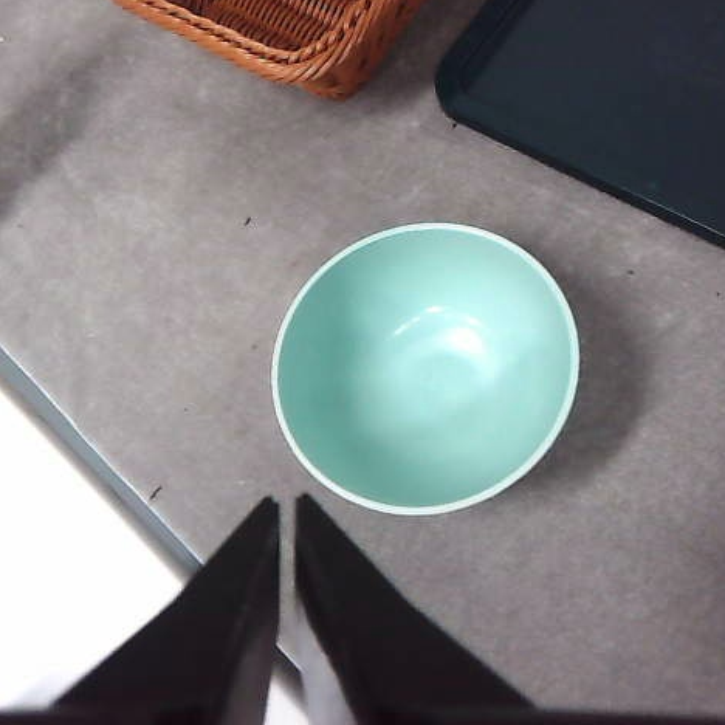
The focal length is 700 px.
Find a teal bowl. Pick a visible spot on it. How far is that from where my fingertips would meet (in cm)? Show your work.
Where the fingertips would meet: pixel (289, 518), depth ≈ 12.3 cm
Teal bowl: pixel (423, 369), depth ≈ 32.8 cm
Ahead = object depth - fingertip depth = 32.8 - 12.3 = 20.5 cm
Right of the fingertips ≈ 6.5 cm
Down from the fingertips ≈ -2.1 cm
Straight-line distance = √(ahead² + right² + down²) = √(20.5² + 6.5² + (-2.1)²) = 21.6 cm
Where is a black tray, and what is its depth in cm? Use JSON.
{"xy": [628, 82], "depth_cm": 33.3}
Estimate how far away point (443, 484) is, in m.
0.281
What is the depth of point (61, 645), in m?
0.355
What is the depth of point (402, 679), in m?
0.070
